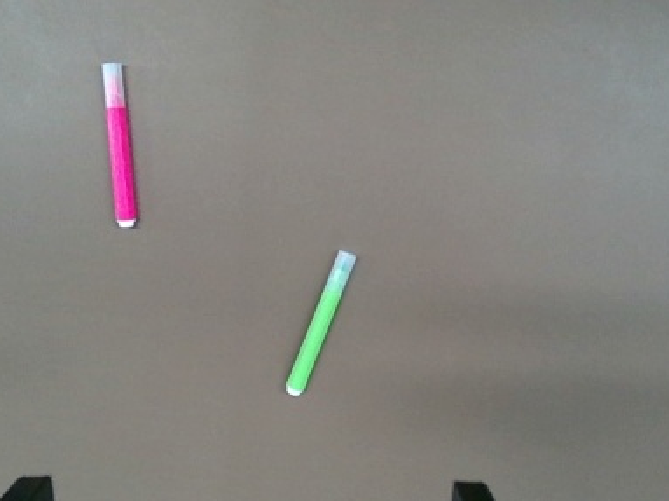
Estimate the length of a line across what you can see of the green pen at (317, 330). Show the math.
Physical size ≈ 13.4 cm
Edge pixels: (292, 395), (348, 253)
Size in the image = √((348 - 292)² + (395 - 253)²) = 153 px
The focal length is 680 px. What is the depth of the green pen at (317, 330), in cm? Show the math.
Distance = focal length × physical size / size in the image = 680 × 13.4 / 153 = 59.6 cm
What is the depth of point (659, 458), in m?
0.606
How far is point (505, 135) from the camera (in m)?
0.559
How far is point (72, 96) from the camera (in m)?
0.552
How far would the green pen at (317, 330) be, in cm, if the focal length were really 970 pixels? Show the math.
Distance = focal length × physical size / size in the image = 970 × 13.4 / 153 = 85.0 cm
